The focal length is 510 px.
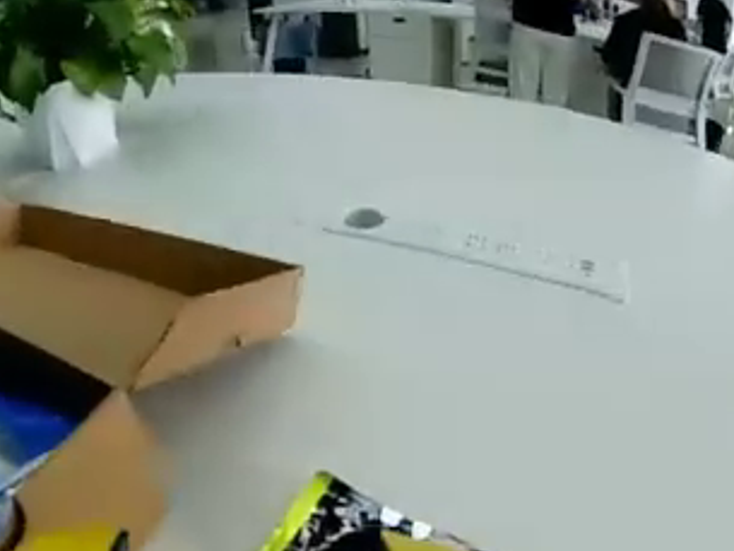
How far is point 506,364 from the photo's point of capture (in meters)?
0.328

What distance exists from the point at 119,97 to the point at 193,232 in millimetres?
291

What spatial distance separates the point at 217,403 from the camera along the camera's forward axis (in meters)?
0.289

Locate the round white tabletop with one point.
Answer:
(708, 403)

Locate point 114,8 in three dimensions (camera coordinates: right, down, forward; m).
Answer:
(-0.292, -0.341, 0.511)

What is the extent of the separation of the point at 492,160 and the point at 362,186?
0.198 m

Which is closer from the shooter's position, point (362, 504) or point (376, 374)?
point (362, 504)

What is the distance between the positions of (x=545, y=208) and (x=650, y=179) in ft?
0.812

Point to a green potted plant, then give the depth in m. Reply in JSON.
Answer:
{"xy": [58, 54], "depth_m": 0.509}

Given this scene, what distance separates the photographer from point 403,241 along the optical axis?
17.85 inches

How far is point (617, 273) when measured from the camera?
1.406ft

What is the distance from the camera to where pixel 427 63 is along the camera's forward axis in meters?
2.960

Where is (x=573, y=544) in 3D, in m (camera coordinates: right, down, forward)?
(0.113, 0.131, 0.219)

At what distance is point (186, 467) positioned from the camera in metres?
0.247

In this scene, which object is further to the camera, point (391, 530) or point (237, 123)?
point (237, 123)

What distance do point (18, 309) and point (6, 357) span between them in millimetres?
38

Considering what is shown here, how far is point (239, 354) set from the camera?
0.325 meters

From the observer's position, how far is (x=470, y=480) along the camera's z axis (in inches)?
9.98

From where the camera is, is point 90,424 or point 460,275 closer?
point 90,424
